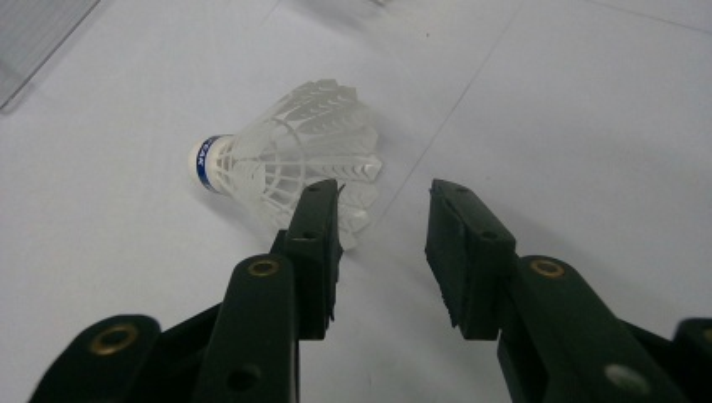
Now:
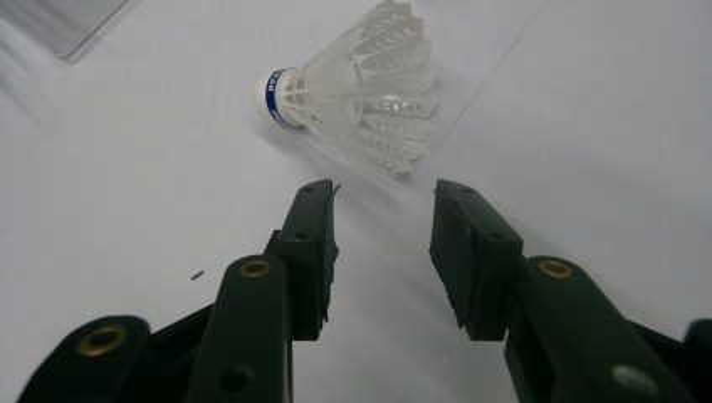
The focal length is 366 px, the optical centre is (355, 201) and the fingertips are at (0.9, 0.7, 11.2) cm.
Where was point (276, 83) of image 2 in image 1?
[205, 155]
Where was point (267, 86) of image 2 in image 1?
[197, 158]
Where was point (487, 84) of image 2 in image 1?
[436, 142]
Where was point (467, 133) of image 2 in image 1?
[414, 198]
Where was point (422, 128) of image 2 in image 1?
[368, 193]
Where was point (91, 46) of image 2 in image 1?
[26, 94]
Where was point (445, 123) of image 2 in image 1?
[392, 186]
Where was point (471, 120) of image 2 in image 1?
[418, 182]
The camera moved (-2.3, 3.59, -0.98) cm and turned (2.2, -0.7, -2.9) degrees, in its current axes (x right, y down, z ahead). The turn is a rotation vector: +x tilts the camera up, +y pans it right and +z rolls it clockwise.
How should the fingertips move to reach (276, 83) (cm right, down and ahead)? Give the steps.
Match in image 1: (205, 155)
Lens distortion: small
With the camera's turn undone = (205, 155) rotated by (-2.2, 0.7, 2.9) degrees = (213, 162)
Shift in y = 162 - 83 = 79 px
Pixels from centre = 162 - 201 = -39 px
Depth = (focal length × move down - pixels from centre × move ahead) / shift = (366 × 3.59 - (-39) × (-0.98)) / 79 = (1313.94 - 38.22) / 79 = 1275.72 / 79 = 16.1 cm
Right of the camera = (x - centre x) × depth / focal length = (276 - 355) × 16.1 / 366 = -3.5 cm
Down from the camera = (y - centre y) × depth / focal length = (83 - 201) × 16.1 / 366 = -5.2 cm
From the fingertips = (right, down, depth) - fingertips = (-3.5, -5.2, 16.1) - (0.9, 0.7, 11.2) = (-4.4, -5.9, 4.9) cm
Between the fingers? no
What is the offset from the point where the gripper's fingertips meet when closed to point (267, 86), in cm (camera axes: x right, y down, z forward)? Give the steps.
Match in image 1: (197, 158)
Lens distortion: small
With the camera's turn undone = (197, 158) rotated by (-2.2, 0.7, 2.9) degrees = (205, 165)
Shift in y = 165 - 86 = 79 px
Pixels from centre = 165 - 201 = -36 px
Depth = (focal length × move down - pixels from centre × move ahead) / shift = (366 × 3.59 - (-36) × (-0.98)) / 79 = (1313.94 - 35.28) / 79 = 1278.66 / 79 = 16.2 cm
Right of the camera = (x - centre x) × depth / focal length = (267 - 355) × 16.2 / 366 = -3.9 cm
Down from the camera = (y - centre y) × depth / focal length = (86 - 201) × 16.2 / 366 = -5.1 cm
From the fingertips = (right, down, depth) - fingertips = (-3.9, -5.1, 16.2) - (0.9, 0.7, 11.2) = (-4.8, -5.8, 5.0) cm
Between the fingers? no
